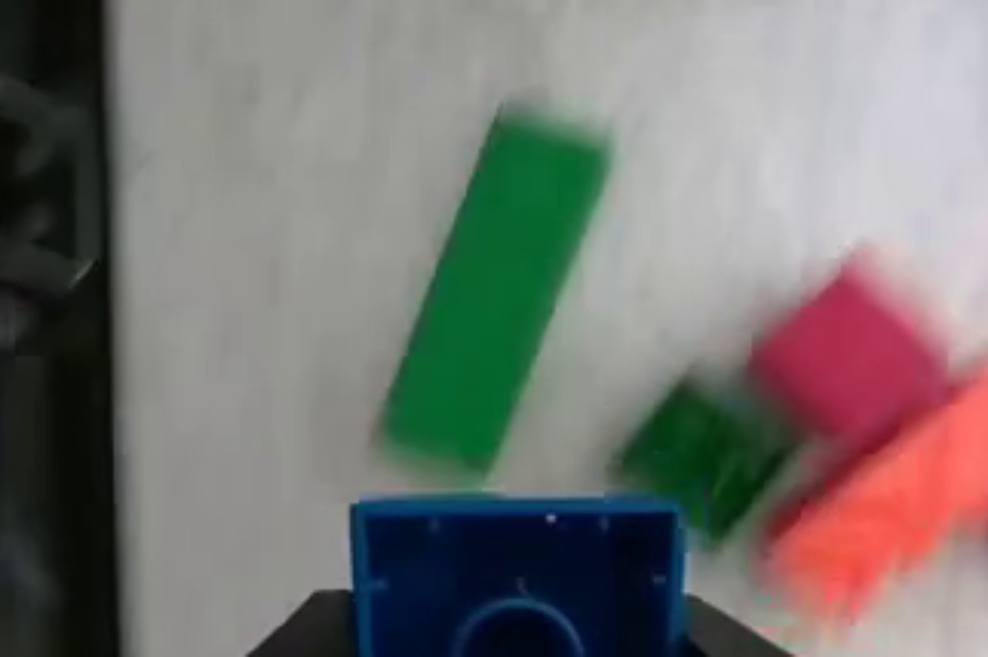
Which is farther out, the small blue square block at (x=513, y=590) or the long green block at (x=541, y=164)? the long green block
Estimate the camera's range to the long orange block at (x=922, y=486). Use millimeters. 202 mm
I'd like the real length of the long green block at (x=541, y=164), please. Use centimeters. 8.6 cm
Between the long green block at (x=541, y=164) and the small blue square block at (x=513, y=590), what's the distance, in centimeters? 17.0 cm
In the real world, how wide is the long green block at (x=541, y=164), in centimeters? 3.0 cm
